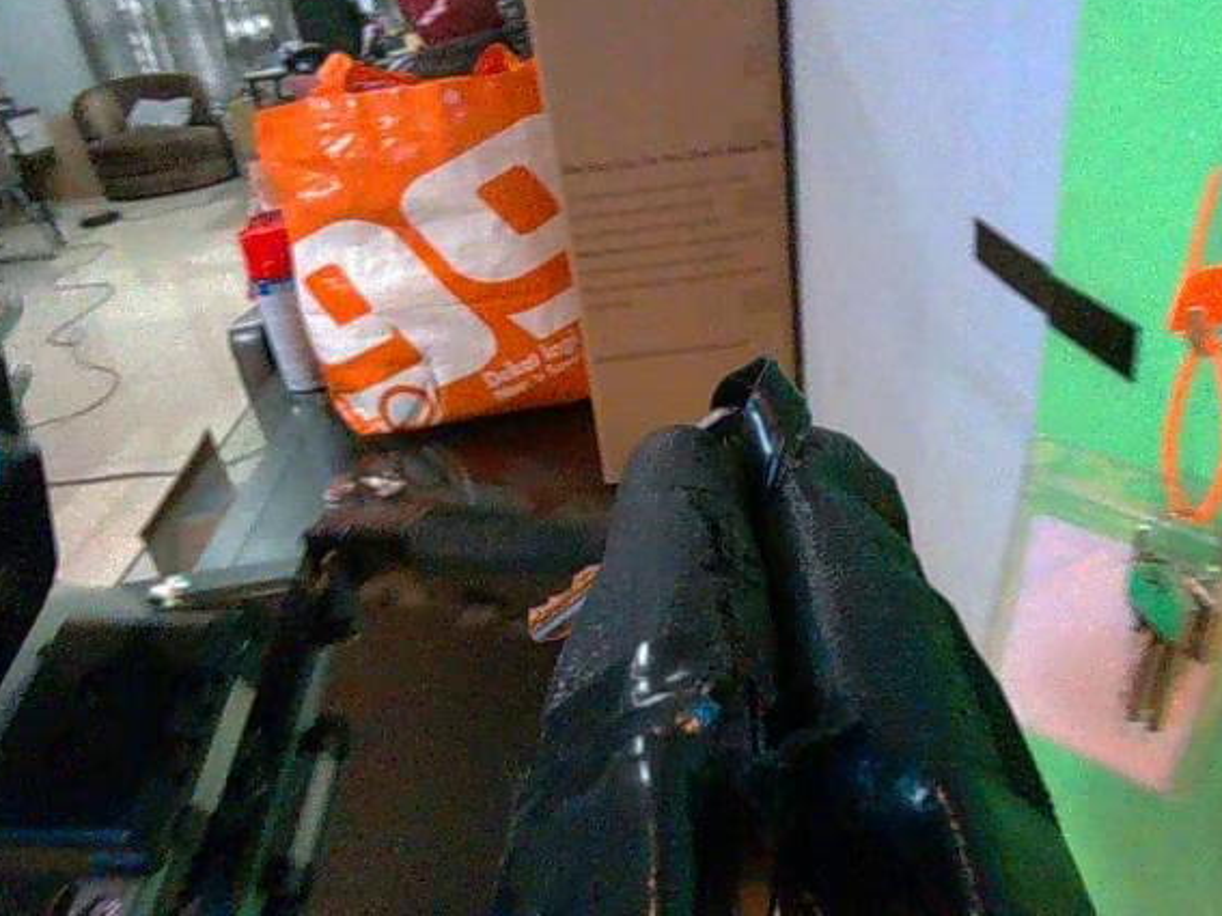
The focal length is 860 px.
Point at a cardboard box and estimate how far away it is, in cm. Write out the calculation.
Position in the image: (658, 37)
Opposite edges: (569, 221), (786, 185)
Span in the image = √((786 − 569)² + (221 − 185)²) = 220 px
Physical span ≈ 15.5 cm
Depth = focal length × physical span / span in the image = 860 × 15.5 / 220 = 60.6 cm
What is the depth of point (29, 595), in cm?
12.8
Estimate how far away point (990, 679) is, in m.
0.066
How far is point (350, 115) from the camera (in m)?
0.723
